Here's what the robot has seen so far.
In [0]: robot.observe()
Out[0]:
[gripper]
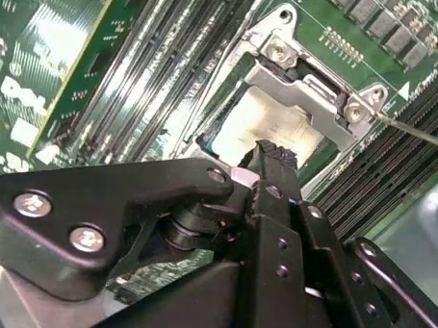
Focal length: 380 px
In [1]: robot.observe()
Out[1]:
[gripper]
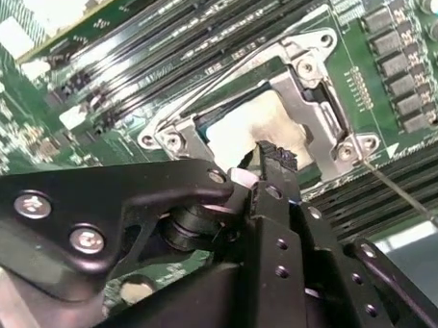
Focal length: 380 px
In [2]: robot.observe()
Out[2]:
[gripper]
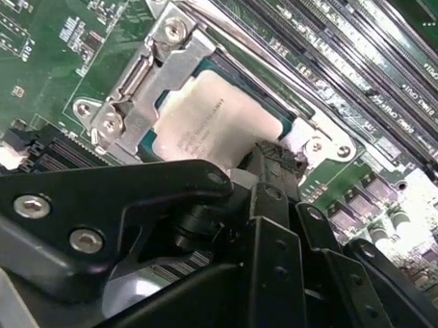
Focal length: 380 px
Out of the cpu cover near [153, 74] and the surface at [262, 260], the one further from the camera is the cpu cover near [153, 74].
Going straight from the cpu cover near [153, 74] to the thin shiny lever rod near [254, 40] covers 4.0 centimetres.
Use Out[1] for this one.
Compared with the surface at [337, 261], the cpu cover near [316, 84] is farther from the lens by 7.8 centimetres.
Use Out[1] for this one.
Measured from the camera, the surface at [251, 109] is 17.2 centimetres away.
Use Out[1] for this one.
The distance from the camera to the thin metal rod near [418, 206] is 20.1 centimetres.
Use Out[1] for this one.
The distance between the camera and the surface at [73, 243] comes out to 6.7 centimetres.
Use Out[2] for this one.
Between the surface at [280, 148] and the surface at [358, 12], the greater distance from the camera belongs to the surface at [280, 148].
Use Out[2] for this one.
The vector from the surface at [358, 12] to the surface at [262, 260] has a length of 9.7 centimetres.
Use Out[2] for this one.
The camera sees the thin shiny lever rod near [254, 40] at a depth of 14.1 centimetres.
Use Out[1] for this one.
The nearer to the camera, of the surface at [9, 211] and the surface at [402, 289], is the surface at [9, 211].
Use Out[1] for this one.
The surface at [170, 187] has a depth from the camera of 9.7 centimetres.
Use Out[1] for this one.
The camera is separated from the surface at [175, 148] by 18.7 centimetres.
